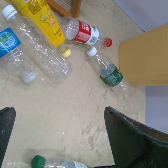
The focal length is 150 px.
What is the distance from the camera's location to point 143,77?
0.625 meters

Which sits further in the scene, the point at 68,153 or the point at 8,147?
the point at 68,153

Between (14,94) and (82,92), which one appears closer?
(14,94)

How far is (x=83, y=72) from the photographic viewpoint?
0.518 metres

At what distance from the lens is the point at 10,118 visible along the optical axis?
0.420ft

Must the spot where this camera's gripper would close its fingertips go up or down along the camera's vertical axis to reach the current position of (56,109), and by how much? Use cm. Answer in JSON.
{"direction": "down", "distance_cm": 4.8}

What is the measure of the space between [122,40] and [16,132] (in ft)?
2.019

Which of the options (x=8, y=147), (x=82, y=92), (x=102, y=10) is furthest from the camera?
(x=102, y=10)

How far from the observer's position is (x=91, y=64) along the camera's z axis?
0.553 m

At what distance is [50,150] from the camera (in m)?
0.394

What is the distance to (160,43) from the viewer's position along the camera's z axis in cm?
56.6

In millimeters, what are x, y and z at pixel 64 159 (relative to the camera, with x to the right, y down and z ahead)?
(-53, 199, 392)

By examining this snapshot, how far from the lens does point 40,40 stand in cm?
34.2

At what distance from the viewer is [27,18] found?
33.7 cm

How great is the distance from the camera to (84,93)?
51.1 centimetres

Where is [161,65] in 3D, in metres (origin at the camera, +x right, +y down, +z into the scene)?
(0.269, -0.063, 0.561)

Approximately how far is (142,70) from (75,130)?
0.353 metres

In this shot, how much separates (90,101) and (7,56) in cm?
31.4

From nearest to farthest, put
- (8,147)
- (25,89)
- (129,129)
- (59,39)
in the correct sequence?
1. (129,129)
2. (8,147)
3. (25,89)
4. (59,39)

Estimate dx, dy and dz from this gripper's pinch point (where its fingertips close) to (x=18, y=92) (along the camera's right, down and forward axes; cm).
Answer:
(-13.4, -0.4, 20.1)

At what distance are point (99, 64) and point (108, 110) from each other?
1.297ft

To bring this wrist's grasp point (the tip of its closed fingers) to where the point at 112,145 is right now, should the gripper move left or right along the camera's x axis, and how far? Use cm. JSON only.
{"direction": "right", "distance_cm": 4.8}

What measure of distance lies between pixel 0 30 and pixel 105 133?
1.558 feet

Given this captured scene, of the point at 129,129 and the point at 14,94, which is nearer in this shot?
the point at 129,129

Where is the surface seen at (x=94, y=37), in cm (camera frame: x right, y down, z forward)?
(3.3, -14.7, 48.8)

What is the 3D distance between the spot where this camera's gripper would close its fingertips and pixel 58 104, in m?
0.290

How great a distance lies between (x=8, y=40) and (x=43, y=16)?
11.5 cm
